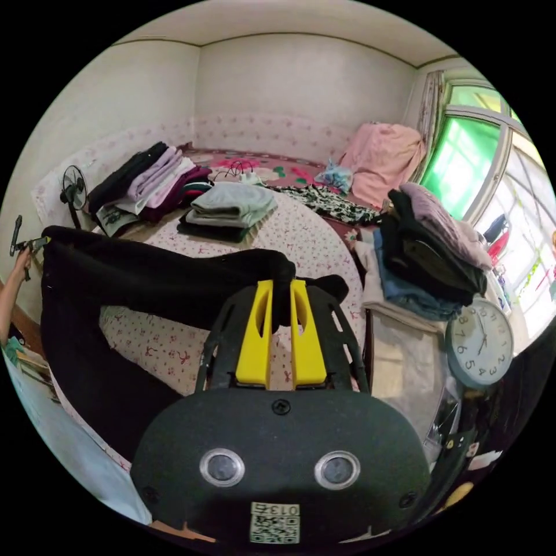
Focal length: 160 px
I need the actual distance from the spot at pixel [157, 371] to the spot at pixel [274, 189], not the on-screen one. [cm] 104 centimeters
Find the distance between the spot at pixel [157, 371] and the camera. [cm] 25 centimeters
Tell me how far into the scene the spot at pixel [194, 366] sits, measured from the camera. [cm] 28 centimeters
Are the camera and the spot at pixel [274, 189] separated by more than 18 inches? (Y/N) Y
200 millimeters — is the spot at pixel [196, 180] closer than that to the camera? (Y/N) N
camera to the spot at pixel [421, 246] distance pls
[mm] 275 millimeters
